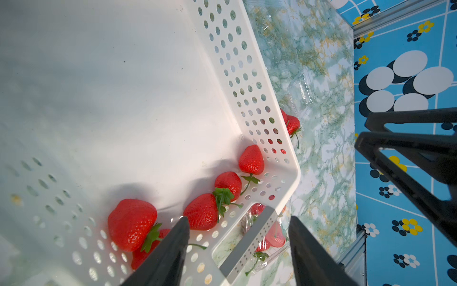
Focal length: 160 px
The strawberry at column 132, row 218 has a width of 4.0 cm.
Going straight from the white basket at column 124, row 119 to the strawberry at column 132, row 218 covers 9.5 cm.
